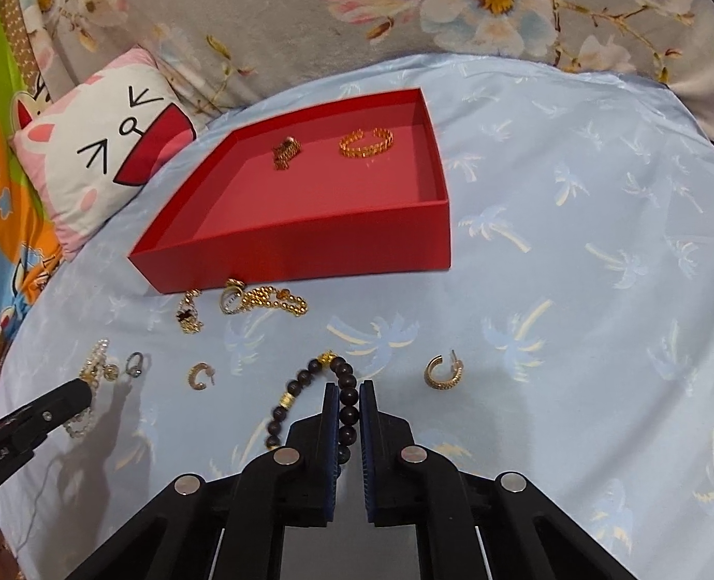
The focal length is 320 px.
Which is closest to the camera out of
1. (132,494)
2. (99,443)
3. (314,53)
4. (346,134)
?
(132,494)

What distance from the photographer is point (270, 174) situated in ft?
1.114

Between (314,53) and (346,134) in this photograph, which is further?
(314,53)

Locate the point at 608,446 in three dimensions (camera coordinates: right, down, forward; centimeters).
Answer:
(11.9, 6.9, 10.2)

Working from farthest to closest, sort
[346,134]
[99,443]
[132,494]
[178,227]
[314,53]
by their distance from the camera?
[314,53] > [346,134] > [178,227] > [99,443] > [132,494]

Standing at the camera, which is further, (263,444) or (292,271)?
(292,271)

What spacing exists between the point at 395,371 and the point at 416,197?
0.147 m

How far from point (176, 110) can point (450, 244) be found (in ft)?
1.950

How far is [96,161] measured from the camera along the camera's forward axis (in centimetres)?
38.7

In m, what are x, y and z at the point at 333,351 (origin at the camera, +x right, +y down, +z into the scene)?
(-0.013, 0.034, 0.175)

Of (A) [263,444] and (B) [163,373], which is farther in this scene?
(B) [163,373]

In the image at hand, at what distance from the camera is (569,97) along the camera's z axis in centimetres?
30.2

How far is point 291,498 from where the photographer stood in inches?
2.36

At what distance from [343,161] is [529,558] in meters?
0.336

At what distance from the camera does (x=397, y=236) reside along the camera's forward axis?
0.580 feet

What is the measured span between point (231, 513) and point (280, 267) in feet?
0.560

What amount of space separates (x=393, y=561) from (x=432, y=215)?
6.55 inches

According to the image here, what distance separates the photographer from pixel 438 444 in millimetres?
129

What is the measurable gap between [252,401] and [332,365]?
5.1cm

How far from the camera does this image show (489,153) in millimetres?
272

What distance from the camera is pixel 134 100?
0.409 m

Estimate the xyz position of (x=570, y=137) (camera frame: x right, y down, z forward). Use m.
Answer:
(0.224, -0.165, 0.255)

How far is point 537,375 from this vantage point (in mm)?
136
